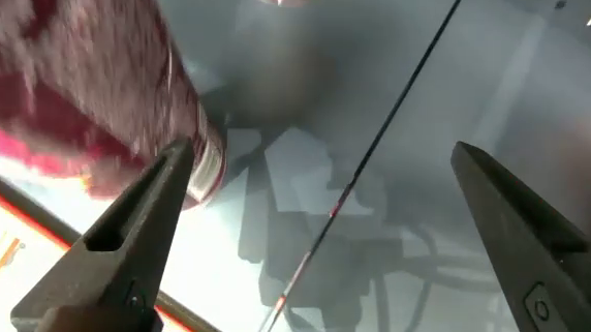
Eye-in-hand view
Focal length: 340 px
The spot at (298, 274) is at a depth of 0.196 m.
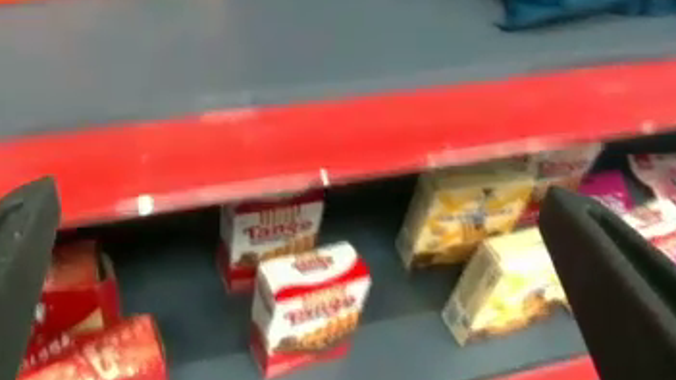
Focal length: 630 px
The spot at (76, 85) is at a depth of 0.261 m.
